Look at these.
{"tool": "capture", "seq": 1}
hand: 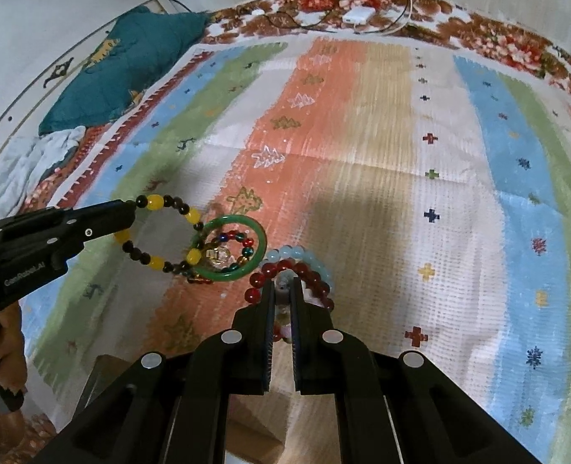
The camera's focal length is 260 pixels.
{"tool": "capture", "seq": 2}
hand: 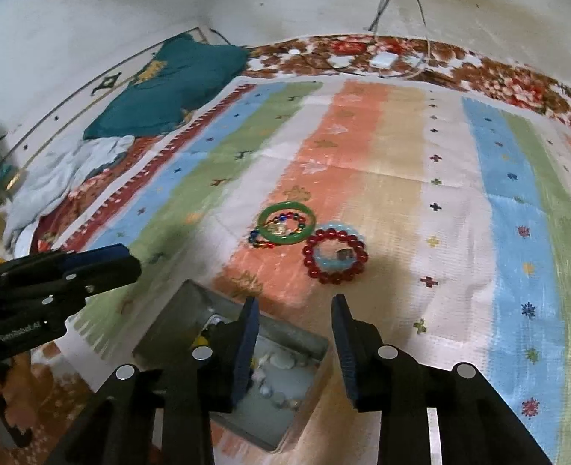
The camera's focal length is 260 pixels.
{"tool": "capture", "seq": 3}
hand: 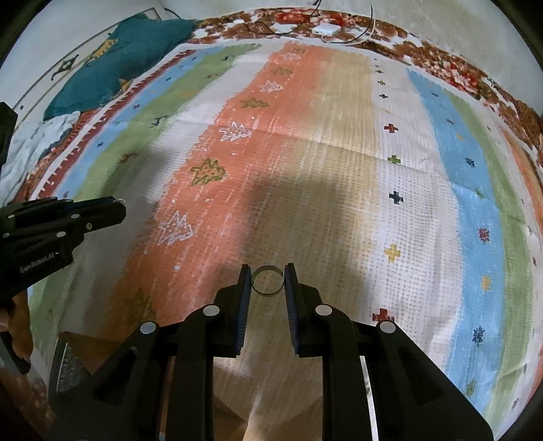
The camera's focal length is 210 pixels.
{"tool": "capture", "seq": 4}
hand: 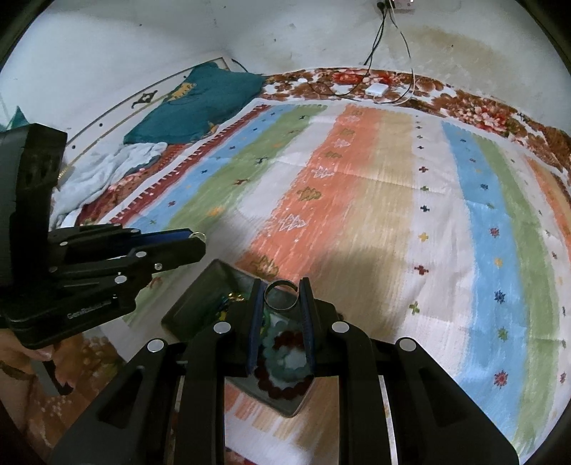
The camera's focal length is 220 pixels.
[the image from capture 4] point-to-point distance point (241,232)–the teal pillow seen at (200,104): 25 inches
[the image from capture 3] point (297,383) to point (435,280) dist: 6 inches
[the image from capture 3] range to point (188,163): 9 inches
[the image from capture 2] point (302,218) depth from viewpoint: 13 inches
